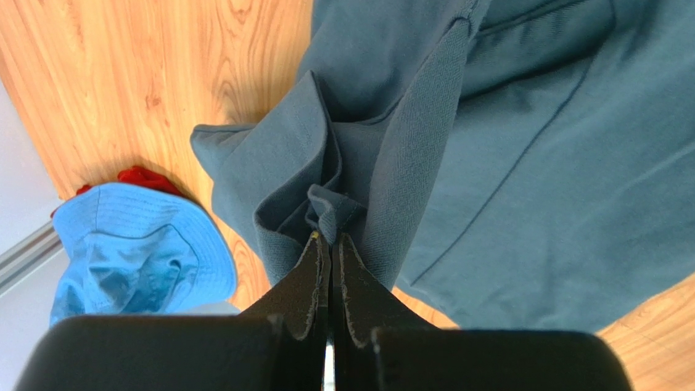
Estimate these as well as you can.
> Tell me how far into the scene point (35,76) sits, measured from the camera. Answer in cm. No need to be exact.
40 cm
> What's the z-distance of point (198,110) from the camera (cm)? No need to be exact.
31 cm
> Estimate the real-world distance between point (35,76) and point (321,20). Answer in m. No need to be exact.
0.36 m
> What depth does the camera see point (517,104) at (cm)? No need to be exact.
19 cm
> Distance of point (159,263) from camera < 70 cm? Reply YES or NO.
YES
